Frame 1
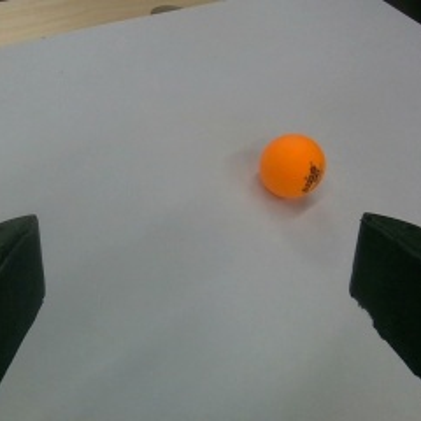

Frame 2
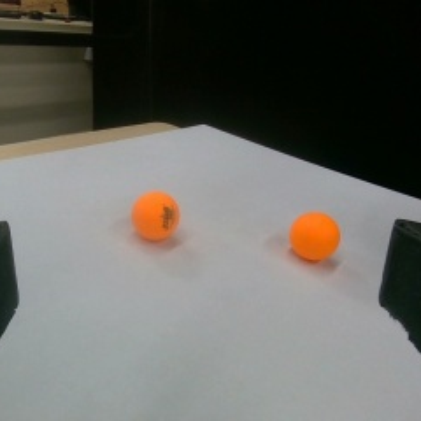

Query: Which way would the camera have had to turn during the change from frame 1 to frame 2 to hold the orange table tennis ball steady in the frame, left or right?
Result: left
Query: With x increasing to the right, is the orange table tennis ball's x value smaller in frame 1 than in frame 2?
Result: no
